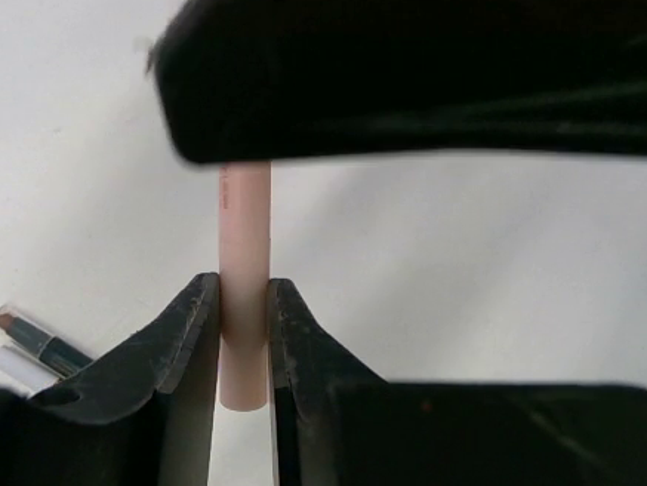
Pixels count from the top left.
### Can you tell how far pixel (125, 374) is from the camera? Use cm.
8.2

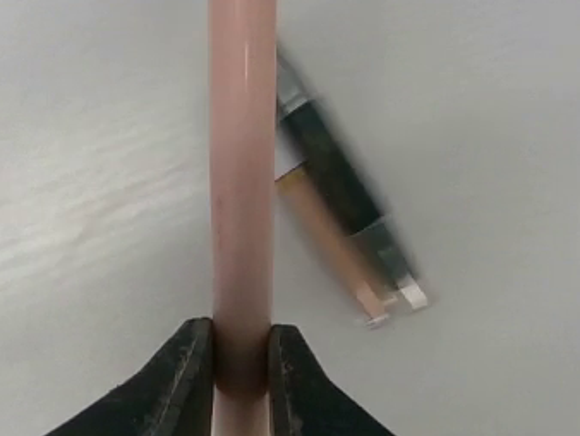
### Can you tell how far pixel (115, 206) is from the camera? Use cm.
23.6

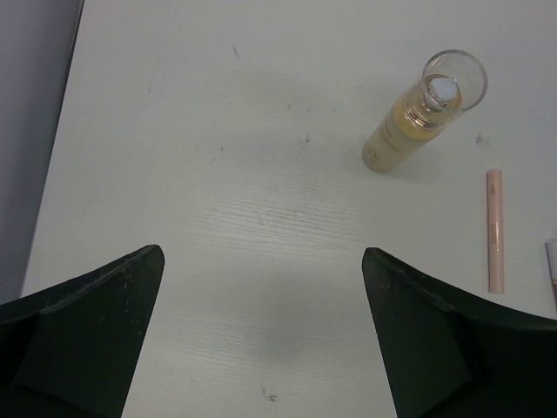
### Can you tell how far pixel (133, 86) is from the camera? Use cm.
39.1

